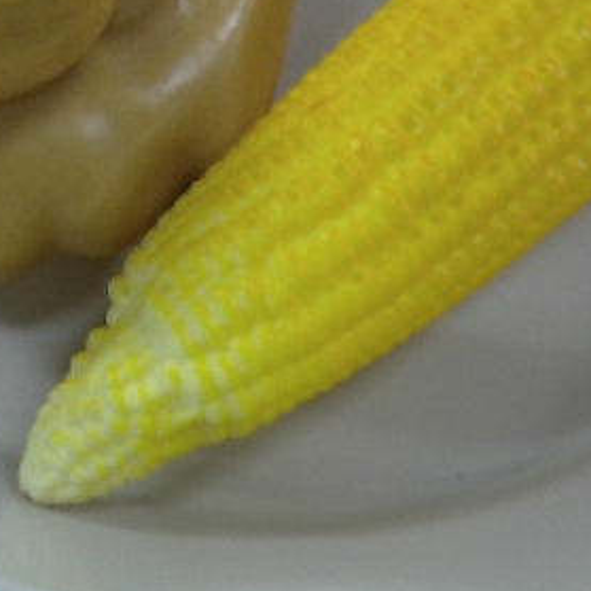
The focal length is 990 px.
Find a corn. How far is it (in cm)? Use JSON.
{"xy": [572, 30], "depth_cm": 15.3}
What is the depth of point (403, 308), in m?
0.157
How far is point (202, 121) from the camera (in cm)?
15.8
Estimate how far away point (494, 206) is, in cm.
15.6
